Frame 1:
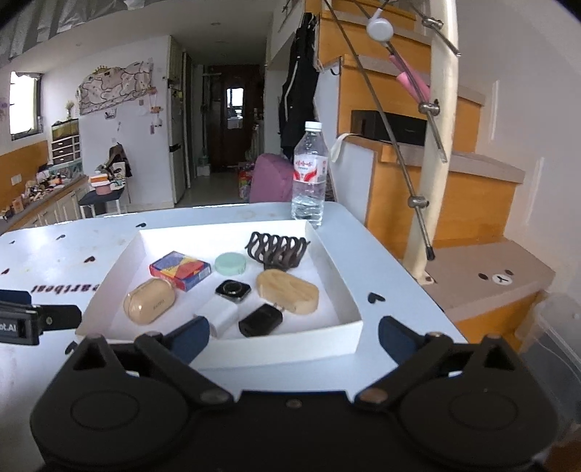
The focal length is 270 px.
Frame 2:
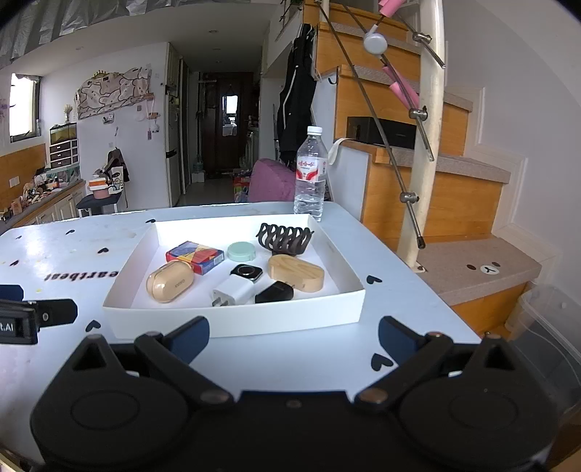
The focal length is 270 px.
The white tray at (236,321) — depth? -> 28.6 cm
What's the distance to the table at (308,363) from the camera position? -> 27.3 cm
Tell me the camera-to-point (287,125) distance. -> 100.0 cm
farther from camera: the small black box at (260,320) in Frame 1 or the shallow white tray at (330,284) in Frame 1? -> the shallow white tray
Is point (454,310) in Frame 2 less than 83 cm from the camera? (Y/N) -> Y
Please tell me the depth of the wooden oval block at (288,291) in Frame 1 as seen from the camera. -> 34.3 cm
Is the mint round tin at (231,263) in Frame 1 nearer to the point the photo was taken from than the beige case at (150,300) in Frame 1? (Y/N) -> N
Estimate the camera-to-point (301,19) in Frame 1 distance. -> 81.9 cm
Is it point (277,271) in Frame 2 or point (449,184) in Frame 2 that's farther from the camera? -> point (449,184) in Frame 2
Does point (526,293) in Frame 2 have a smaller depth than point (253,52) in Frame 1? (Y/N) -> Y
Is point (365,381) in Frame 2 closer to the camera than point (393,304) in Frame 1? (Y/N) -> Y
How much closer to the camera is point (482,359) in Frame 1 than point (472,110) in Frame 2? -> 74.4 cm
